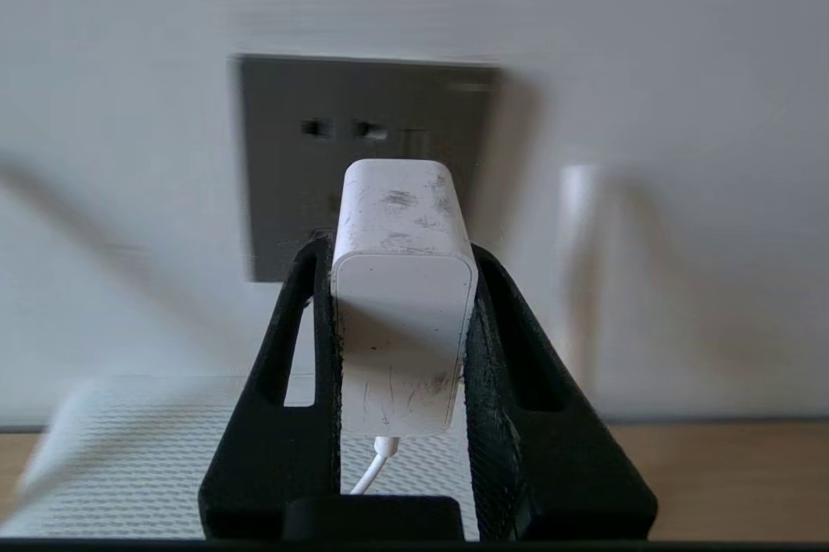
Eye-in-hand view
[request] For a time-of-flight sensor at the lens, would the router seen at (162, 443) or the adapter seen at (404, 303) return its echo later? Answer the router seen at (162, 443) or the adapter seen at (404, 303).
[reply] the router
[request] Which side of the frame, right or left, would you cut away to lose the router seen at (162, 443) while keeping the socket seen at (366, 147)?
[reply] left
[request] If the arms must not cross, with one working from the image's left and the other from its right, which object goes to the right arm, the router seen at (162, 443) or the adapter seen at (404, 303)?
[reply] the adapter
